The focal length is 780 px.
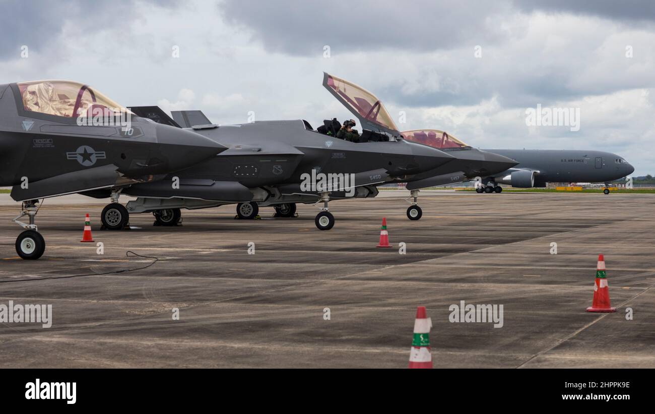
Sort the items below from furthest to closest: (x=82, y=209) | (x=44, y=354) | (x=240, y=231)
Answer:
(x=82, y=209) → (x=240, y=231) → (x=44, y=354)

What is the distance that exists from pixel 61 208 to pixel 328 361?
35845 millimetres

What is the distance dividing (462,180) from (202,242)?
1237 centimetres

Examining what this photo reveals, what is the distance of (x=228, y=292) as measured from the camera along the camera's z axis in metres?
10.4

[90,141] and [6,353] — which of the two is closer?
[6,353]

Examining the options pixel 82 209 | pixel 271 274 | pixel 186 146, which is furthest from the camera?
pixel 82 209

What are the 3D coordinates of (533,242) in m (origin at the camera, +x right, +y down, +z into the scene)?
(4.90, 0.84, 18.48)

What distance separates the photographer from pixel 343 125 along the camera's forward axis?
2433 cm

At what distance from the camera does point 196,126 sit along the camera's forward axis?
25.8 metres

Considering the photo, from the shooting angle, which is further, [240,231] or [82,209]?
[82,209]

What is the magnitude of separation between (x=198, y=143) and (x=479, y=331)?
8386 mm

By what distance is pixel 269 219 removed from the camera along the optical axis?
27469mm

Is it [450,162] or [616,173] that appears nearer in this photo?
[450,162]

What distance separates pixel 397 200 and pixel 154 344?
4559 centimetres

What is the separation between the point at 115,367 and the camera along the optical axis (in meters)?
6.26

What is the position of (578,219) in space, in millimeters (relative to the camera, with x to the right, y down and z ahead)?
(9458, 456, 29359)

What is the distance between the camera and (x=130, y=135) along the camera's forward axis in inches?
569

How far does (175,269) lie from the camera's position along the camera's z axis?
1301cm

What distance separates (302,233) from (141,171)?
7.01m

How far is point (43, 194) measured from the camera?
13.8 m

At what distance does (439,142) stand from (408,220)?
3.36 m

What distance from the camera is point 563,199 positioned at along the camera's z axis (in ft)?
176

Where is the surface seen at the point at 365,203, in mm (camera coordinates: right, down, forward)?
(2192, -177, 45438)
